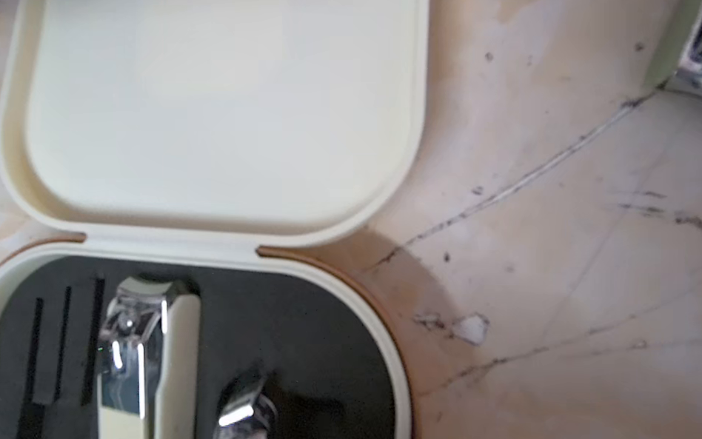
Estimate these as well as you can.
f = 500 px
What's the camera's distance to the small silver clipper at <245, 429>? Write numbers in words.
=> One hundred one millimetres
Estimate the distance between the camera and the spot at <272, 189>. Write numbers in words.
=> One hundred twenty-two millimetres
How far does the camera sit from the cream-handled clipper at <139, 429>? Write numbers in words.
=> Ninety-nine millimetres
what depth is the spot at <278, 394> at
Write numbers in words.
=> One hundred six millimetres
